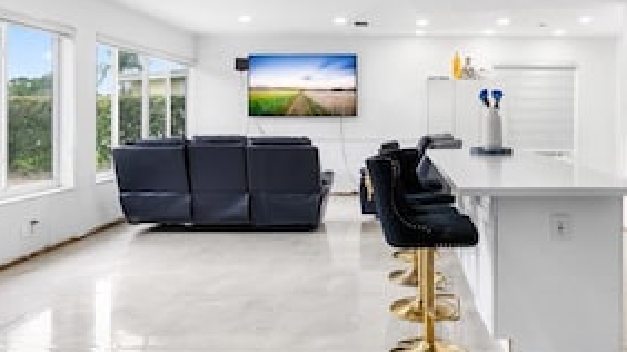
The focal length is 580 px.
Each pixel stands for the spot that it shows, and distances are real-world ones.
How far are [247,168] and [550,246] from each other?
3632 mm

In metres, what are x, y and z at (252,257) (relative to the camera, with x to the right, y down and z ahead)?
(-0.48, 0.66, 5.08)

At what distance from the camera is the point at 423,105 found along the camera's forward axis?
854 cm

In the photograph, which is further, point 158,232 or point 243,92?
point 243,92

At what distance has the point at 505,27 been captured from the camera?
7.37 metres

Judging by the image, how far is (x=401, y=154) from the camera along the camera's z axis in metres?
3.37

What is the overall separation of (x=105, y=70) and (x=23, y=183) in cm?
182

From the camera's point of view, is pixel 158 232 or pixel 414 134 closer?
pixel 158 232

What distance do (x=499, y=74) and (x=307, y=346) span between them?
6316 mm

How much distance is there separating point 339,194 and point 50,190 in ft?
13.1

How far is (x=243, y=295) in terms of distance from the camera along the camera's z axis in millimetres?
4053

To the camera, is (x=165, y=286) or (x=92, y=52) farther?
(x=92, y=52)

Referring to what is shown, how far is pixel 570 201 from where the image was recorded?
2.68m

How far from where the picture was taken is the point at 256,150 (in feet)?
19.0

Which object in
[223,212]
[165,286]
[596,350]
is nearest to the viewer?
[596,350]

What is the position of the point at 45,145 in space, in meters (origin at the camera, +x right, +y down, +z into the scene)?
(-2.45, -0.32, 5.82)

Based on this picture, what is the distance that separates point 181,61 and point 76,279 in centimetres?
454

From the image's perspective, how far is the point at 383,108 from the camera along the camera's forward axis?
8.64 m

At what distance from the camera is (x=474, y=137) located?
8569mm

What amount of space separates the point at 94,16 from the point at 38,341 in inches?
148

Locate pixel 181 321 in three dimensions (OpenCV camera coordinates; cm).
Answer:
(-74, 83, 359)

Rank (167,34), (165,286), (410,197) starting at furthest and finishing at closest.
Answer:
1. (167,34)
2. (165,286)
3. (410,197)

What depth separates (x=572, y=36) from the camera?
312 inches
